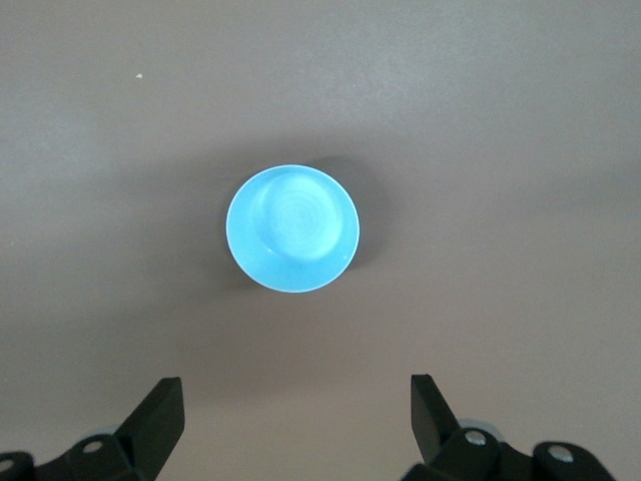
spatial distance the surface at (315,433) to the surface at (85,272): 324 mm.
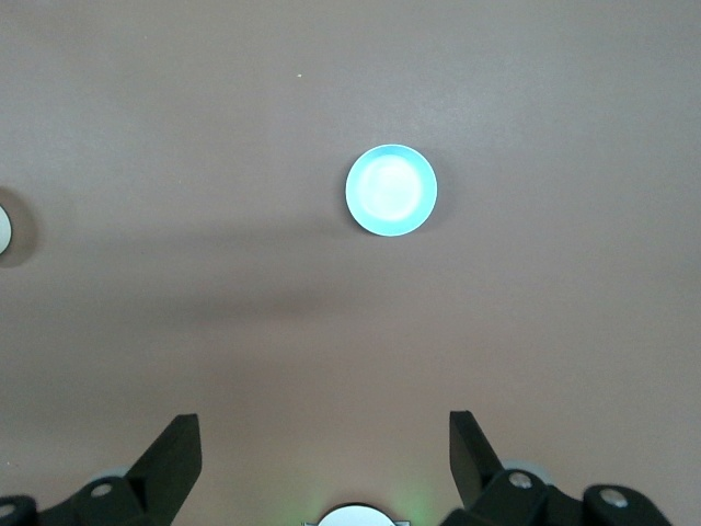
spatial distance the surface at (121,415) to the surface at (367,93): 635 mm.
